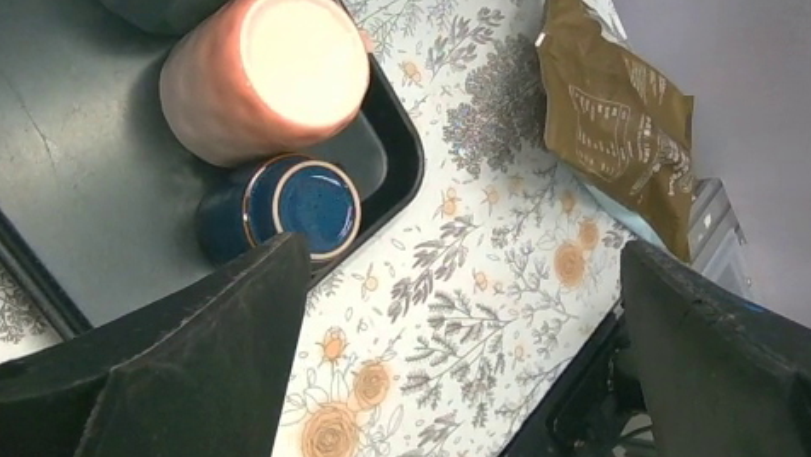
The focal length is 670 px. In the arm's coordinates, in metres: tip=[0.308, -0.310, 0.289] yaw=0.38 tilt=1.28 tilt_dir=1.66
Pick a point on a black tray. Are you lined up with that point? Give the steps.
Black tray: at (60, 156)
Where the gripper would land if lowered straight down: (105, 313)
Offset right in the image ≈ -0.033 m
Offset up in the image ≈ 0.076 m
Image right, in the arm's axes = (cos(yaw), sin(yaw)) = (cos(0.38), sin(0.38)) = (0.929, 0.371)
Image up, in the arm's axes = (-sin(yaw), cos(yaw)) = (-0.371, 0.929)
Move = offset right × image right + offset up × image up = -0.033 × (0.929, 0.371) + 0.076 × (-0.371, 0.929) = (-0.059, 0.058) m
Goal = tip + move = (0.308, -0.310) + (-0.059, 0.058) = (0.249, -0.252) m
Length of the move = √((-0.059)² + 0.058²) = 0.083 m
Lined up (within 0.02 m)? 0.083 ≥ 0.02, so no
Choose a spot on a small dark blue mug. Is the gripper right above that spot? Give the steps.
Small dark blue mug: at (287, 193)
Where the gripper would land if lowered straight down: (105, 313)
Offset right in the image ≈ 0.051 m
Offset up in the image ≈ 0.056 m
Image right, in the arm's axes = (cos(yaw), sin(yaw)) = (cos(0.38), sin(0.38)) = (0.929, 0.371)
Image up, in the arm's axes = (-sin(yaw), cos(yaw)) = (-0.371, 0.929)
Move = offset right × image right + offset up × image up = 0.051 × (0.929, 0.371) + 0.056 × (-0.371, 0.929) = (0.027, 0.071) m
Goal = tip + move = (0.308, -0.310) + (0.027, 0.071) = (0.335, -0.239) m
Length of the move = √(0.027² + 0.071²) = 0.076 m
Lined up (within 0.02 m)? 0.076 ≥ 0.02, so no
